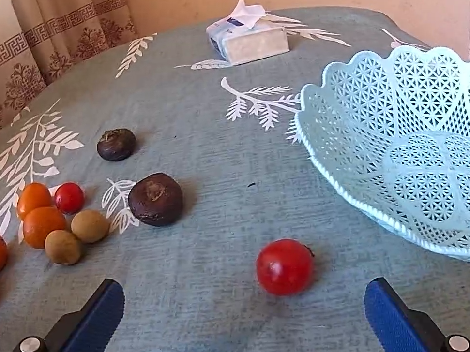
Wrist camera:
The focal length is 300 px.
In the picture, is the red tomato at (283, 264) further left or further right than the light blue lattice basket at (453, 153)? left
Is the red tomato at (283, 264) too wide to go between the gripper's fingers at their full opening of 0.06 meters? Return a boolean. false
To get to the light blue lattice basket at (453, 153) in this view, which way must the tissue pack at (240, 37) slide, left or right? right
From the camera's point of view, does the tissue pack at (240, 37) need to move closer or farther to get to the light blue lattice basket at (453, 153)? closer
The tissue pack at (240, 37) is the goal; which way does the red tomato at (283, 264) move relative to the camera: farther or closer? farther
